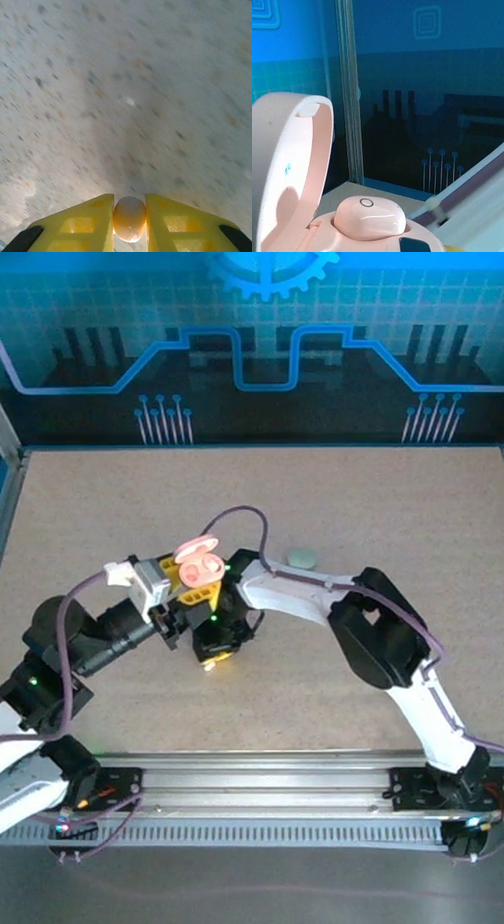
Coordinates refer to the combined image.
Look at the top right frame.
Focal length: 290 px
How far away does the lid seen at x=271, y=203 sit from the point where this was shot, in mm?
72
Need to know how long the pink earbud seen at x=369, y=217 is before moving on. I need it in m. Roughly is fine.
0.02
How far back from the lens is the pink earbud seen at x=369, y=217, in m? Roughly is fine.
0.08
